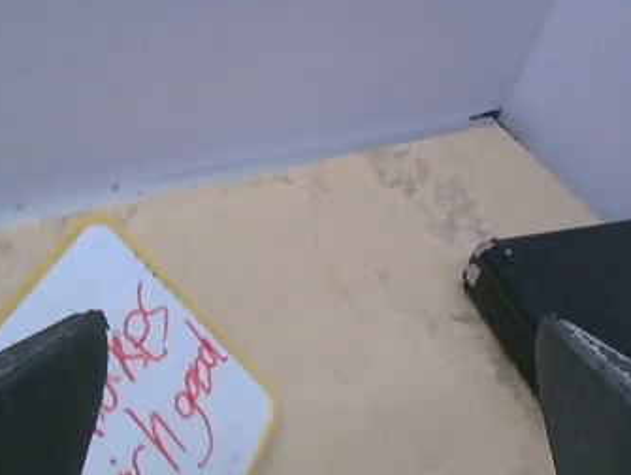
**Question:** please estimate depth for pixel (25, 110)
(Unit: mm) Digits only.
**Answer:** 649

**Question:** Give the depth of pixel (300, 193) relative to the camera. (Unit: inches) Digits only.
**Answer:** 31.8

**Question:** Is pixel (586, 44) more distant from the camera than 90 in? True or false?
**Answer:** False

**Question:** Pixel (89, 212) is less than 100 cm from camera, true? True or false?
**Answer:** True

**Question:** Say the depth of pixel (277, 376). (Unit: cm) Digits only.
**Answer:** 63.1

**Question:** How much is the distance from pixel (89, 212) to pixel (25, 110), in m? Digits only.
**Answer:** 0.115

